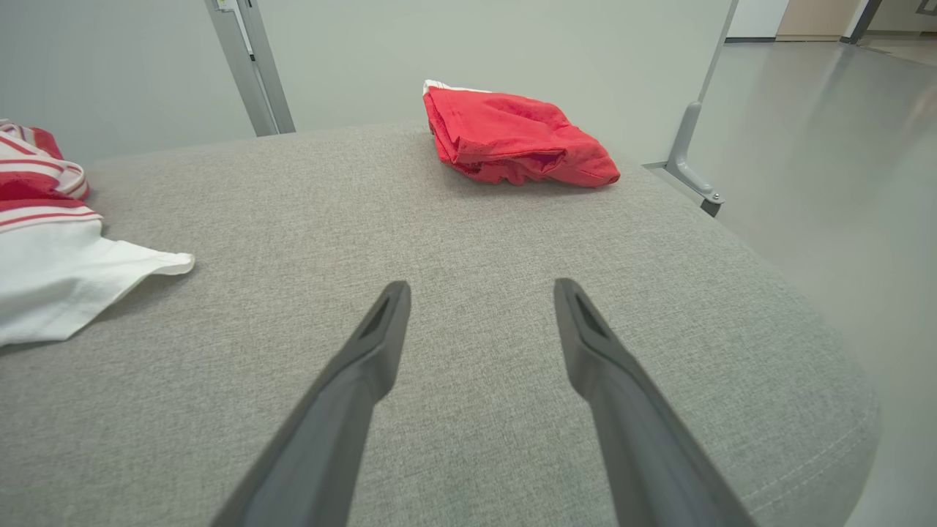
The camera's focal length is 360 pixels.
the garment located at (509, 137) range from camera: 27.5 centimetres
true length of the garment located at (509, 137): 15.5 centimetres
